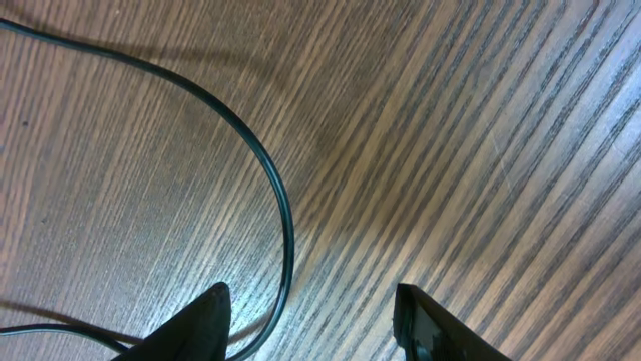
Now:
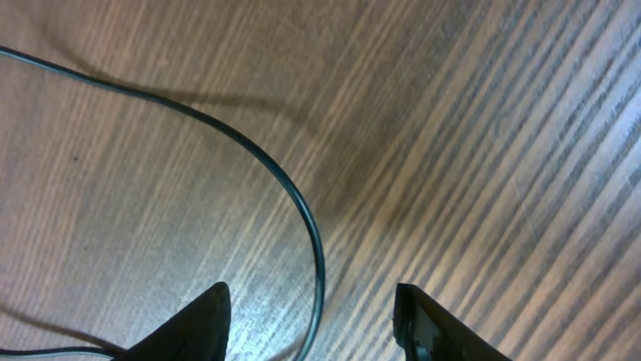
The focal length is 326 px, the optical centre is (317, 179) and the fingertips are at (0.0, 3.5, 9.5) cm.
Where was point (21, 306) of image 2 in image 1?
out of view
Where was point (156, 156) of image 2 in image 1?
[114, 119]
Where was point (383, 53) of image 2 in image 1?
out of view
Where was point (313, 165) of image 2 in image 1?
[283, 124]
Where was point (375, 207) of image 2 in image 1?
[347, 167]
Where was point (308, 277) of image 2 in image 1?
[280, 244]
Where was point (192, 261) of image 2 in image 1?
[158, 230]
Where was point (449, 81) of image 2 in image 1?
[425, 28]
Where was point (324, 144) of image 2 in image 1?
[293, 101]
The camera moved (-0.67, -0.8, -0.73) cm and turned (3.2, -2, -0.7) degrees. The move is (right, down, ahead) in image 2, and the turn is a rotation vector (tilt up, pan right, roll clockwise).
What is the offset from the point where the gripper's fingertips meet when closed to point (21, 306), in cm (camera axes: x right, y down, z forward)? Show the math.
Match in image 1: out of view, so can't triangulate
Estimated depth ≈ 16.6 cm
Right of the camera = (x − centre x) × depth / focal length = (21 − 317) × 16.6 / 326 = -15.1 cm
Down from the camera = (y − centre y) × depth / focal length = (306 − 179) × 16.6 / 326 = 6.5 cm
Offset = (right, down, depth) − fingertips = (-15.1, 6.5, 16.6) − (0.0, 3.5, 9.5) = (-15.1, 3.0, 7.1) cm
Between the fingers? no
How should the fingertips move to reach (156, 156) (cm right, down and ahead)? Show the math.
Match in image 1: (114, 119)
Lens distortion: small
Without the rotation = (114, 119) rotated by (-3.2, 2, 0.7) degrees = (132, 136)
Disparity in x = 132 − 156 = -24 px
Pixels from centre = 132 − 317 = -185 px
Depth = (focal length × move right − pixels from centre × move ahead) / disparity = (326 × (-0.67) − (-185) × (-0.73)) / (-24) = (-218.42 − 135.05) / (-24) = -353.47 / (-24) = 14.7 cm
Right of the camera = (x − centre x) × depth / focal length = (156 − 317) × 14.7 / 326 = -7.3 cm
Down from the camera = (y − centre y) × depth / focal length = (156 − 179) × 14.7 / 326 = -1.0 cm
Offset = (right, down, depth) − fingertips = (-7.3, -1.0, 14.7) − (0.0, 3.5, 9.5) = (-7.3, -4.5, 5.2) cm
Between the fingers? no
